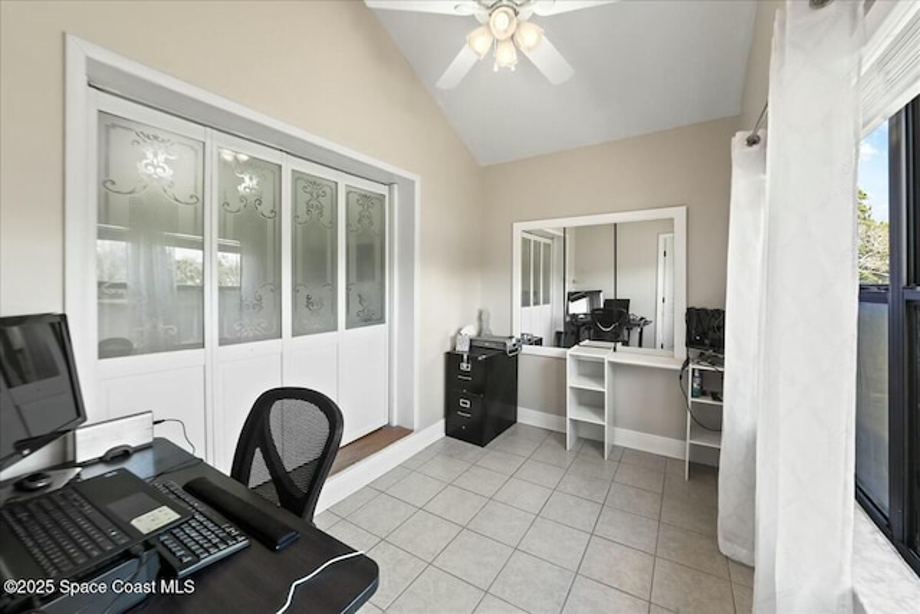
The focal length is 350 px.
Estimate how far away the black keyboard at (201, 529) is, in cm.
81.4
